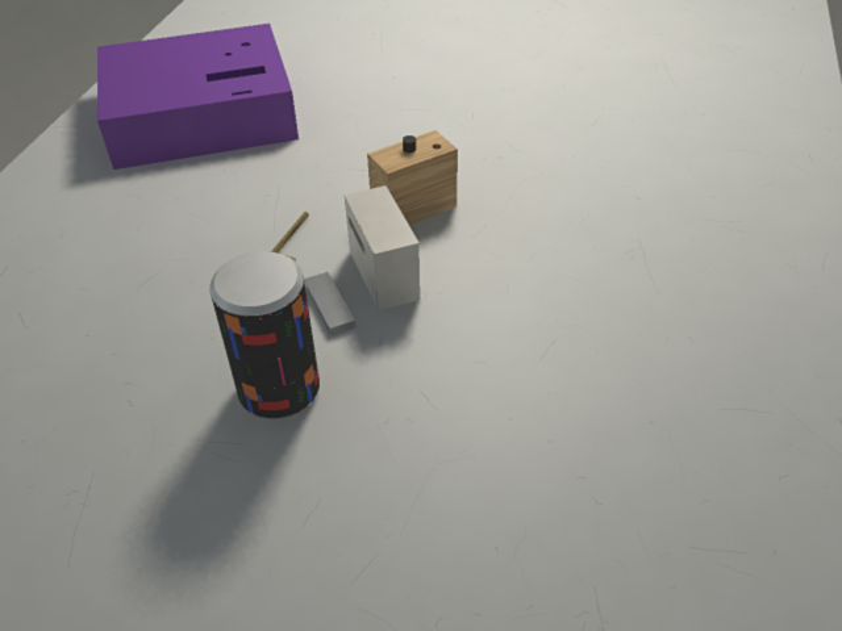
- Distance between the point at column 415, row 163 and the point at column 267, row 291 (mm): 256 mm
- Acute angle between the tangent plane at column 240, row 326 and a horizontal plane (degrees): 90°
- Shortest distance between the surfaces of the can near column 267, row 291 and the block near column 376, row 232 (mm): 85 mm
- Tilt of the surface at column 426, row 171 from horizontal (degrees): 90°
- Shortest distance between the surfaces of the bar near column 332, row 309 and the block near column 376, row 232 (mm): 25 mm
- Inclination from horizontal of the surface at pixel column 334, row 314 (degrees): 0°
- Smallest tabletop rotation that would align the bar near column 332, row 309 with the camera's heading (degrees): 23°
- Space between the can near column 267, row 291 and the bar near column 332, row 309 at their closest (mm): 37 mm
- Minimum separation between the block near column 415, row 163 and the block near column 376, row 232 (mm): 14 mm
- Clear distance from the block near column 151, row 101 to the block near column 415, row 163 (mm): 158 mm
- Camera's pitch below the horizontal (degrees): 45°
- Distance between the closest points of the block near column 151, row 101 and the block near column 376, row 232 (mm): 206 mm
